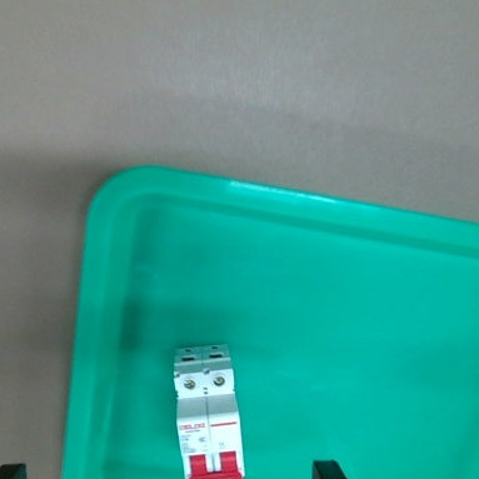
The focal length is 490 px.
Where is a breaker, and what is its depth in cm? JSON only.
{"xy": [210, 418], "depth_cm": 27.4}
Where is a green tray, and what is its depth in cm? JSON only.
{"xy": [362, 318], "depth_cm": 32.3}
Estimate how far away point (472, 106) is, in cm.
28.2
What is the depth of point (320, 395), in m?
0.341
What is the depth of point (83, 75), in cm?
27.4
